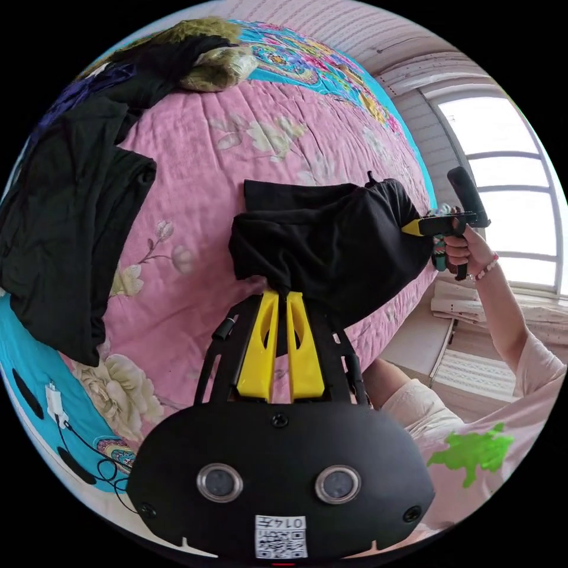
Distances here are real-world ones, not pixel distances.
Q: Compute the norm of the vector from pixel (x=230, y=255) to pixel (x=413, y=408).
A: Approximately 674 millimetres
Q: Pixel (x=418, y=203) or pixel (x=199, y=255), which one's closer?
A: Pixel (x=199, y=255)
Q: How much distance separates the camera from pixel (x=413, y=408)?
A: Approximately 357 millimetres
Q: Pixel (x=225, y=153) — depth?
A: Approximately 204 millimetres
